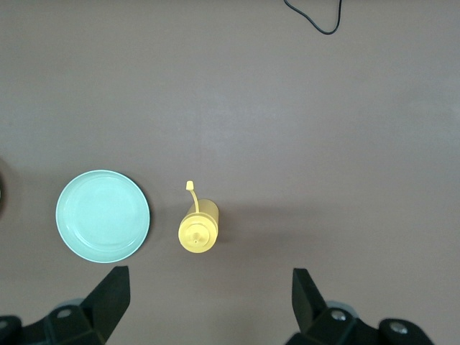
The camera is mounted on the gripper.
Is the width of the mint-green plate at 103,213 greater than 6 inches?
Yes
Which way across the photo must the mint-green plate at 103,213 be dragged so that it reaches the yellow squeeze bottle? Answer right or left.
Right
